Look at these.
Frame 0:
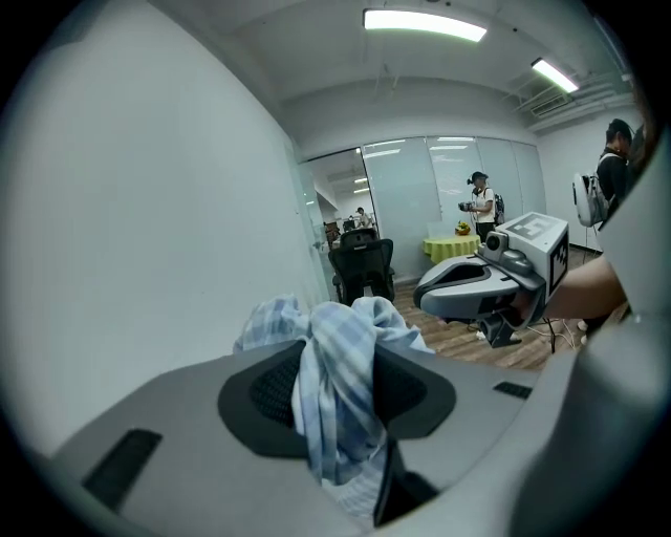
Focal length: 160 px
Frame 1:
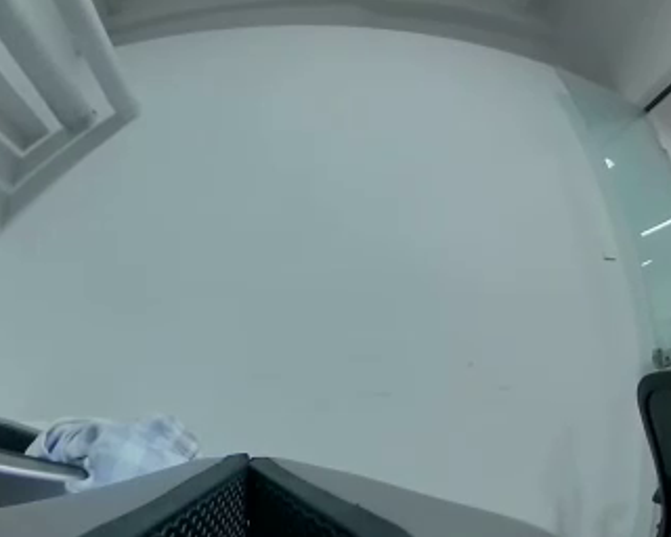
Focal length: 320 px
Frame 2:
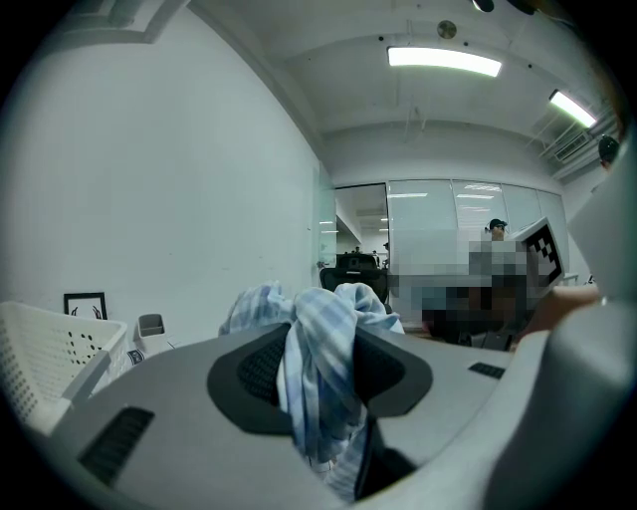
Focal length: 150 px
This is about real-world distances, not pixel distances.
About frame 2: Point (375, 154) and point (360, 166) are 35 centimeters apart.
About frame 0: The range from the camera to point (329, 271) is 204 centimeters.
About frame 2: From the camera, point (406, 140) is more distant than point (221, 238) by 134 centimeters.
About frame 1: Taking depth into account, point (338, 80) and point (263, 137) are 41 centimeters apart.
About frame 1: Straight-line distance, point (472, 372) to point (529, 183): 75 centimeters.
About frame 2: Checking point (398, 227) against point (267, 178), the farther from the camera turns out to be point (398, 227).
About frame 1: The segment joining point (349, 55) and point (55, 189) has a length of 125 centimeters.
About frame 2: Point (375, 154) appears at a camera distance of 223 centimeters.
